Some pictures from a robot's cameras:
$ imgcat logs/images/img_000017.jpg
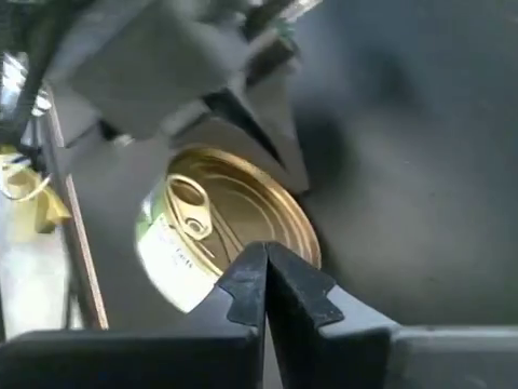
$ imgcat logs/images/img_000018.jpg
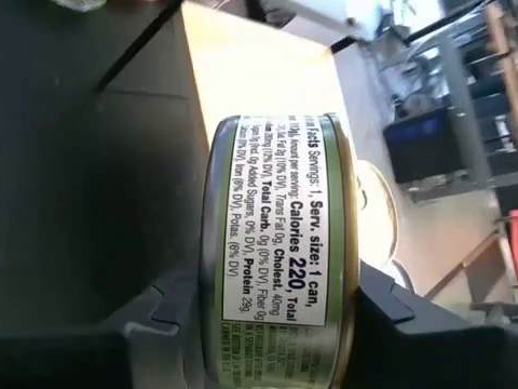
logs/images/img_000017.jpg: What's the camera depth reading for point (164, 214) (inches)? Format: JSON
{"value_in": 6.2}
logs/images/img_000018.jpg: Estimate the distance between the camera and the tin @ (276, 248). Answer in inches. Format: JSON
{"value_in": 2.9}
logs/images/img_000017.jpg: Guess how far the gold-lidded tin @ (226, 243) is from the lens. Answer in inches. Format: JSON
{"value_in": 6.7}
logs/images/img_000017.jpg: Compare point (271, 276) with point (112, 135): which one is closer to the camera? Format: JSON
{"value": "point (271, 276)"}
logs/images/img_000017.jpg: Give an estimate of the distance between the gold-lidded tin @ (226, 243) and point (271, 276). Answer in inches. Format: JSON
{"value_in": 3.5}
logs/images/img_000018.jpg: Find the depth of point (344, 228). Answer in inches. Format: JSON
{"value_in": 3.0}
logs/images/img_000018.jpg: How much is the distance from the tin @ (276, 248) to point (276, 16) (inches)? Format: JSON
{"value_in": 22.2}
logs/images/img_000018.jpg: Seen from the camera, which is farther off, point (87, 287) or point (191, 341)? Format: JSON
{"value": "point (87, 287)"}
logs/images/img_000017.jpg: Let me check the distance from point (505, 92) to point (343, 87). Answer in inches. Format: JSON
{"value_in": 3.2}
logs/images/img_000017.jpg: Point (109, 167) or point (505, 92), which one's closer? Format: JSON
{"value": "point (505, 92)"}
